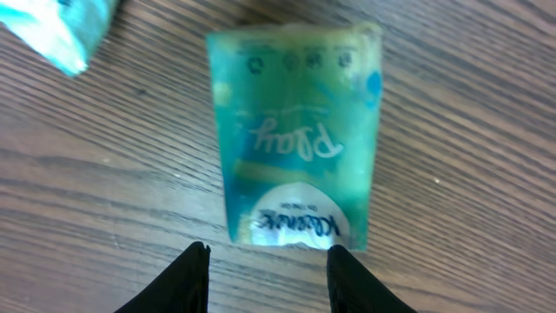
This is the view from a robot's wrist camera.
The sideways correction needed to align the end effector with the green packet at (296, 72) is 0.006m to the right.
The approach depth from the fingertips to the green packet at (296, 72) is about 0.008m.
Judging by the wrist camera, the tool tip reaches alignment with the green packet at (296, 72) by moving up.
